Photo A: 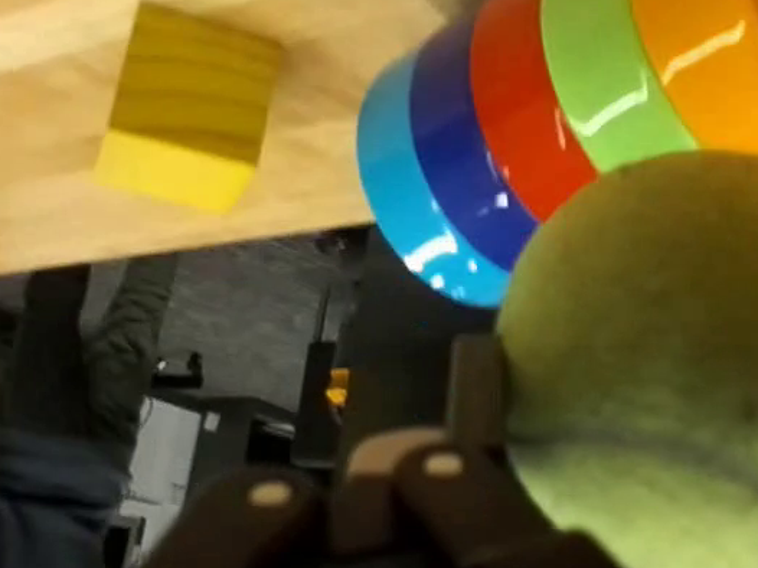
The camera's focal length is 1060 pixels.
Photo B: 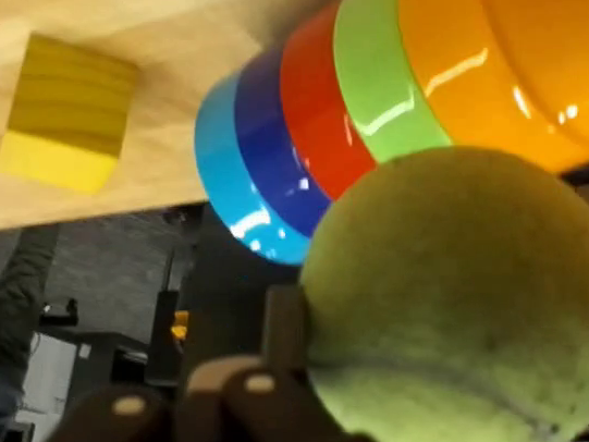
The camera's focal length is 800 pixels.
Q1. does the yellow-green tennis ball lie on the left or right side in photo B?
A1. Right

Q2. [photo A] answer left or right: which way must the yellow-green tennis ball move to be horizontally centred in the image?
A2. Left

